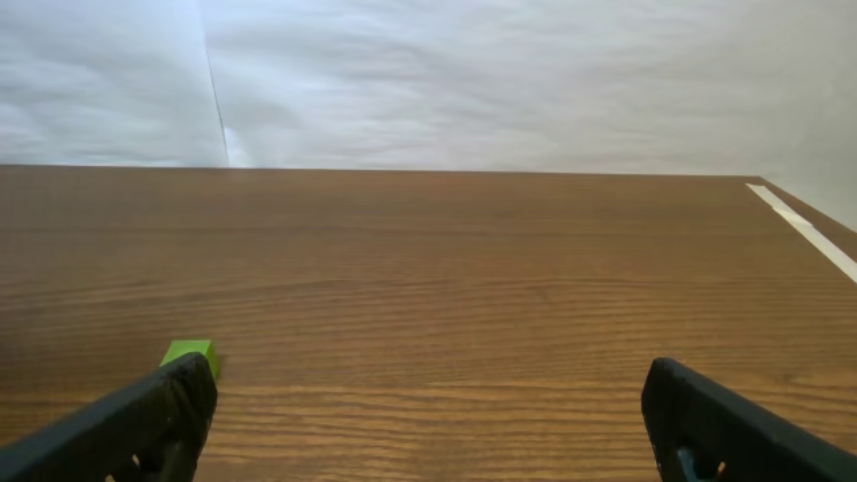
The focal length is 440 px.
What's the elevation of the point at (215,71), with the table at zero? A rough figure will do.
approximately 0.13 m
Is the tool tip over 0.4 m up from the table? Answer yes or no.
no
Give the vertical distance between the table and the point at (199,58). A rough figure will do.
approximately 0.14 m
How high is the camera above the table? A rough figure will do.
approximately 0.25 m
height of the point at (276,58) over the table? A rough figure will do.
approximately 0.15 m
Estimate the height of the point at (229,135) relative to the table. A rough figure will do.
approximately 0.05 m
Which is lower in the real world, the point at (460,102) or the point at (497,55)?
the point at (460,102)
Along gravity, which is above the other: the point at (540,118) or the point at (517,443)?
the point at (540,118)
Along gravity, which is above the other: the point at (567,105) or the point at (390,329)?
the point at (567,105)
